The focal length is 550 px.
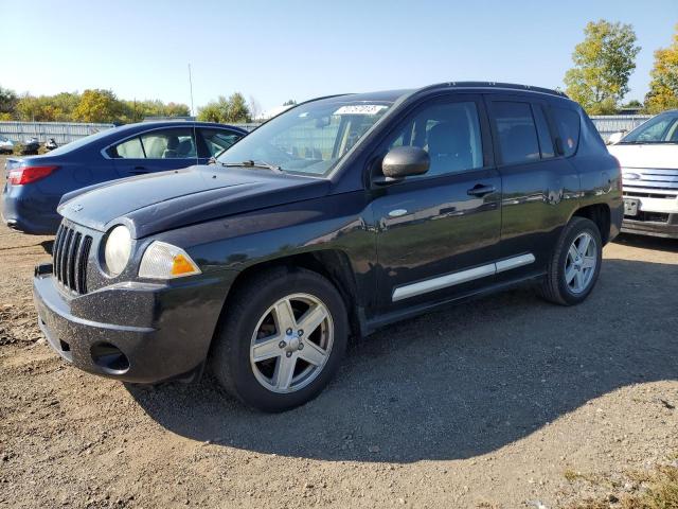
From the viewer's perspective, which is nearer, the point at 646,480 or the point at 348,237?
the point at 646,480

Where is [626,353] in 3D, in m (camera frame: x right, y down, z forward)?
(2.09, 0.72, 4.03)

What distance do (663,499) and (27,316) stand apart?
4625mm

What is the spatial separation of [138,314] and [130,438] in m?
0.76

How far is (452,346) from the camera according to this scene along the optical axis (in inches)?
163

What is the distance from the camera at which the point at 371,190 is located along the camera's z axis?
3438mm

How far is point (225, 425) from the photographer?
3.09 metres

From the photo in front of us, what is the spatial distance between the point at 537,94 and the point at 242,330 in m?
3.42

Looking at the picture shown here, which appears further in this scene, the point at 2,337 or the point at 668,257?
the point at 668,257

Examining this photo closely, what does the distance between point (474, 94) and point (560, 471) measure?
272cm

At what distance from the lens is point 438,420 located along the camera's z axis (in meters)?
3.14

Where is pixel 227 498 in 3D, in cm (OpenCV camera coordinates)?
(-51, 110, 251)

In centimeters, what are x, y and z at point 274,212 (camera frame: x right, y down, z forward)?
(-35, -23, 307)

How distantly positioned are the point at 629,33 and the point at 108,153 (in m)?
49.9

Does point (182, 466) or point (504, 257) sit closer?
point (182, 466)

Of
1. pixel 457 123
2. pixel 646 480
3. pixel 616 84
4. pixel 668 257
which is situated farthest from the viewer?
pixel 616 84

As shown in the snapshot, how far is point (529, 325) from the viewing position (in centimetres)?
459

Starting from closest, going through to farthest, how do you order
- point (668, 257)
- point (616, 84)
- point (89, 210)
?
point (89, 210) < point (668, 257) < point (616, 84)

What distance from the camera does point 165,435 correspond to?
9.87 feet

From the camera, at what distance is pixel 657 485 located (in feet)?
8.41

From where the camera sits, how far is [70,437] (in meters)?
2.97

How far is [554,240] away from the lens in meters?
4.71

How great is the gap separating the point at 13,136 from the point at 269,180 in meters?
47.2
